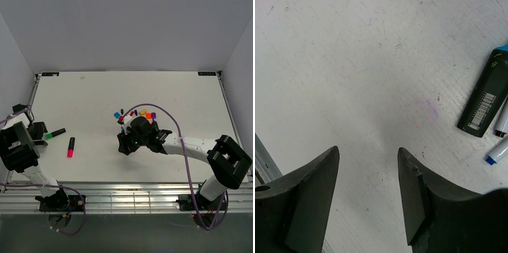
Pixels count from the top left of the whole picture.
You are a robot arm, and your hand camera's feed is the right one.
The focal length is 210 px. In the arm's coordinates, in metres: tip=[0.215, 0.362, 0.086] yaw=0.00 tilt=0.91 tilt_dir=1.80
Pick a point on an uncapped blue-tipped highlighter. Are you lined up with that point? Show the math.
Uncapped blue-tipped highlighter: at (492, 89)
Spot straight below the gripper: (388, 144)
Gap right in the image ≈ 0.093 m
Gap up in the image ≈ 0.051 m
Image right, in the arm's axes = (cos(yaw), sin(yaw)) = (cos(0.00), sin(0.00)) = (1.000, 0.000)
Image up, in the arm's axes = (-sin(yaw), cos(yaw)) = (0.000, 1.000)
Move = gap right × image right + gap up × image up = 0.093 × (1.000, 0.000) + 0.051 × (0.000, 1.000) = (0.093, 0.051) m
Goal = tip + move = (0.215, 0.362) + (0.093, 0.051) = (0.308, 0.413) m
Distance to move = √(0.093² + 0.051²) = 0.106 m
Lined up (within 0.02 m)? 0.106 ≥ 0.02, so no
